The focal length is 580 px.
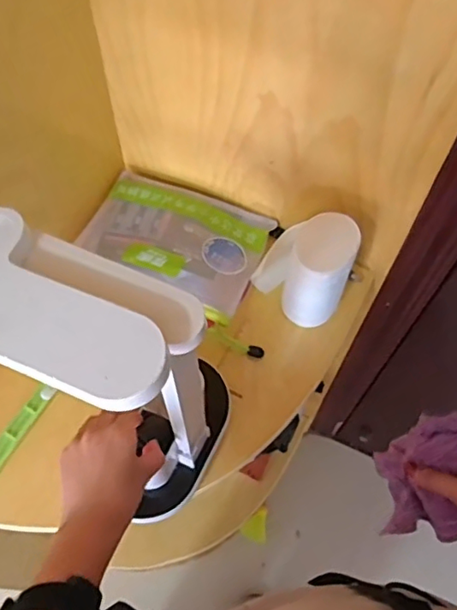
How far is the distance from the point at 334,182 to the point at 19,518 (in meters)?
0.52

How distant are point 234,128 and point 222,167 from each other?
0.254 ft

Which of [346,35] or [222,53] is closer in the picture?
[346,35]

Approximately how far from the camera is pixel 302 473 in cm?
134.7

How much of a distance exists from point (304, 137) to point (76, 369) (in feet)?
1.37

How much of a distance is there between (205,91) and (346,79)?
16.5cm

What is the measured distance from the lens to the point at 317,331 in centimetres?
71.8

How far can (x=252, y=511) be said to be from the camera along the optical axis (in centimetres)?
129.6

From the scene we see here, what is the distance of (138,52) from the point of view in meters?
0.64

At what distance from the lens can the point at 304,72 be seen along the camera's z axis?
1.871 feet

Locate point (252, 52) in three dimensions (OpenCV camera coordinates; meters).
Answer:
(0.024, -0.243, 0.577)

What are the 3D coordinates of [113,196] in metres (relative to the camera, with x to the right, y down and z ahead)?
(-0.156, -0.143, 0.791)

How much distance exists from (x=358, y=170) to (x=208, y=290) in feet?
0.72

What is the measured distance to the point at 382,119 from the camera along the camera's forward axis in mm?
578

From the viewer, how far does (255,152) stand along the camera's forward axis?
0.70m

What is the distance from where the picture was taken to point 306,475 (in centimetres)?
134.6

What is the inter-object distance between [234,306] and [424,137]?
0.28 meters

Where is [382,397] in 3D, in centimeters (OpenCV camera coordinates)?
(41.9, 25.6, 156.5)

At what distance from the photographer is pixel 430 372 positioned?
59.07 inches
